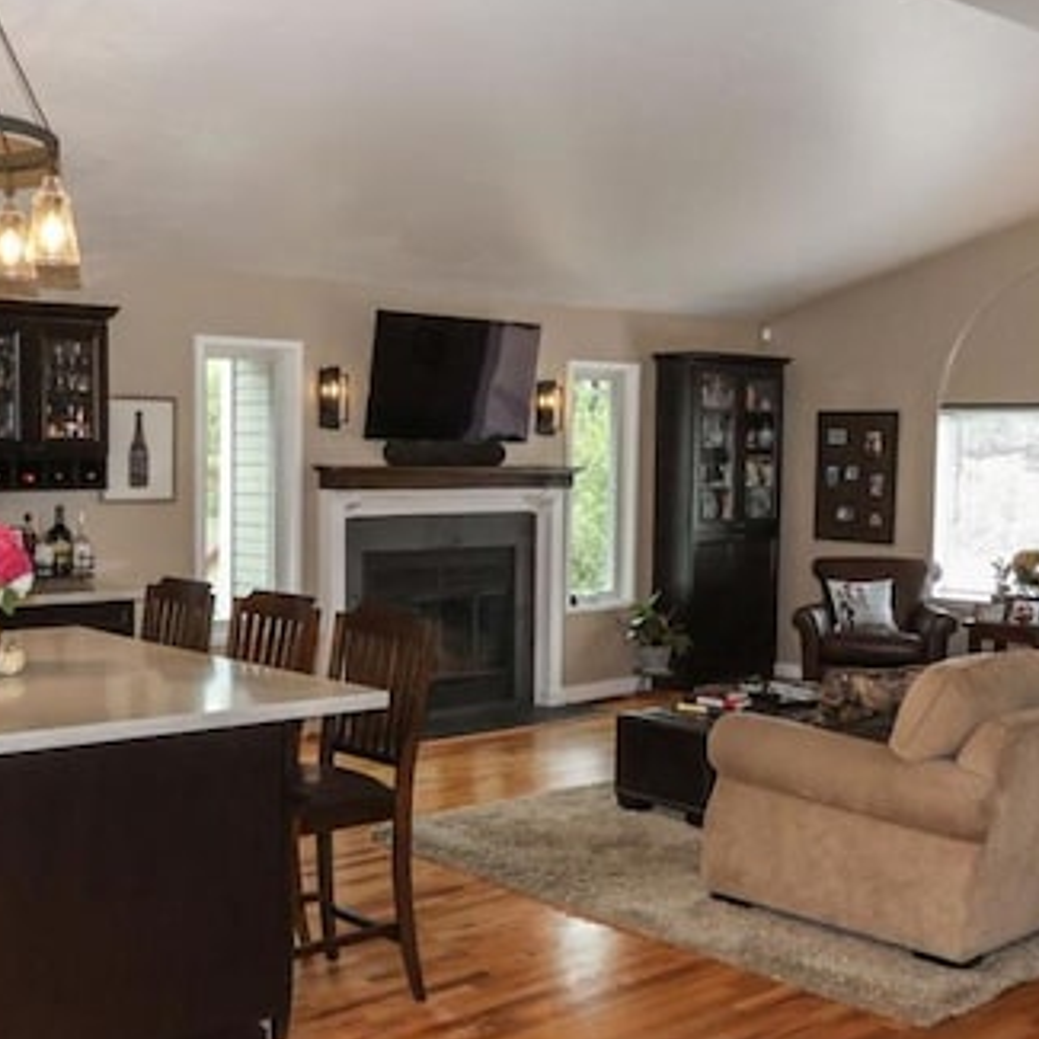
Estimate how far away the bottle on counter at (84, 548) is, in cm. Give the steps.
Edges: (78, 511), (89, 578)
Actual span ~ 31.0 cm
Span in pixels = sqrt((89 - 78)**2 + (578 - 511)**2) = 68 px
Focal length ~ 1510 px
Depth = focal length * actual span / span in pixels = 1510 * 31.0 / 68 = 688.4 cm
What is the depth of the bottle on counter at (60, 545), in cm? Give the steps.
Edges: (58, 504), (58, 577)
Actual span ~ 33.4 cm
Span in pixels = 577 - 504 = 73 px
Depth = focal length * actual span / span in pixels = 1510 * 33.4 / 73 = 690.9 cm
